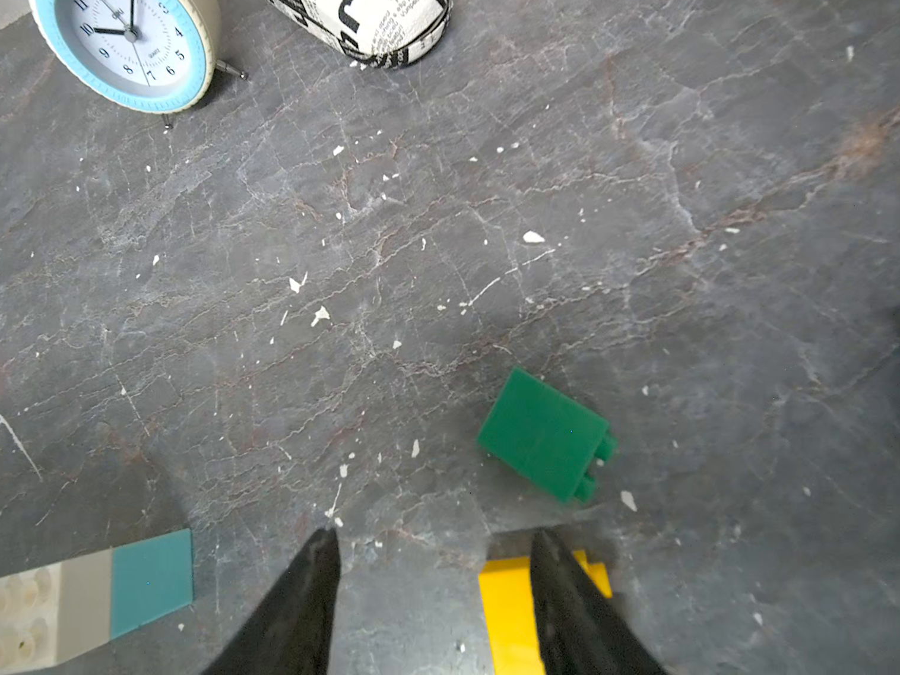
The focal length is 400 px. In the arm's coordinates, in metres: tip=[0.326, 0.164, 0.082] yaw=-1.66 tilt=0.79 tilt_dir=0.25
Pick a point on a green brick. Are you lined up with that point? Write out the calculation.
Green brick: at (540, 431)
Going straight down, the gripper lands at: (496, 503)
Error right in the picture ≈ 0.020 m
Error up in the picture ≈ 0.026 m
Picture right, in the arm's axes = (cos(yaw), sin(yaw)) = (cos(-1.66), sin(-1.66)) = (-0.089, -0.996)
Picture up, in the arm's axes = (-sin(yaw), cos(yaw)) = (0.996, -0.089)
Move = error right × picture right + error up × picture up = 0.020 × (-0.089, -0.996) + 0.026 × (0.996, -0.089) = (0.024, -0.022) m
Target = tip + move = (0.326, 0.164) + (0.024, -0.022) = (0.350, 0.142) m
Length of the move = √(0.024² + (-0.022)²) = 0.033 m
Lined up (within 0.02 m)? 0.033 ≥ 0.02, so no
